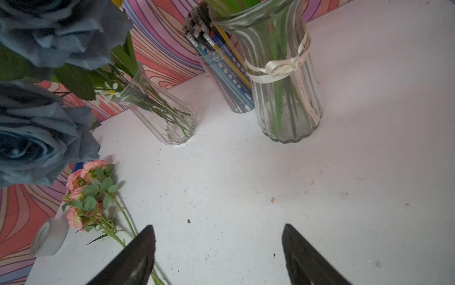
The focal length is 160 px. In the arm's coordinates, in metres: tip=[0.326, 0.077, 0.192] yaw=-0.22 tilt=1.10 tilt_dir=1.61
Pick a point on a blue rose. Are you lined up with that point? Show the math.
Blue rose: pixel (46, 139)
Spot straight below the gripper: (277, 245)
Gap right in the picture ≈ -0.122 m
Gap up in the picture ≈ 0.061 m
Picture right, in the arm's axes = (cos(yaw), sin(yaw)) = (cos(-0.22), sin(-0.22)) = (0.976, -0.218)
Picture up, in the arm's axes = (-sin(yaw), cos(yaw)) = (0.218, 0.976)
Move = gap right · picture right + gap up · picture up = -0.122 · (0.976, -0.218) + 0.061 · (0.218, 0.976) = (-0.106, 0.086) m
Target = tip + move = (0.326, 0.077) + (-0.106, 0.086) = (0.220, 0.163) m
Distance to move = √((-0.106)² + 0.086²) = 0.136 m
Lined up (within 0.02 m)? 0.136 ≥ 0.02, so no
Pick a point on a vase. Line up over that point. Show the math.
Vase: pixel (163, 113)
Spot straight below the gripper: (277, 245)
Gap right in the picture ≈ -0.184 m
Gap up in the picture ≈ 0.233 m
Picture right, in the arm's axes = (cos(yaw), sin(yaw)) = (cos(-0.22), sin(-0.22)) = (0.976, -0.218)
Picture up, in the arm's axes = (-sin(yaw), cos(yaw)) = (0.218, 0.976)
Move = gap right · picture right + gap up · picture up = -0.184 · (0.976, -0.218) + 0.233 · (0.218, 0.976) = (-0.129, 0.268) m
Target = tip + move = (0.326, 0.077) + (-0.129, 0.268) = (0.197, 0.345) m
Distance to move = √((-0.129)² + 0.268²) = 0.297 m
Lined up to begin with (within 0.02 m)? 0.297 ≥ 0.02, so no
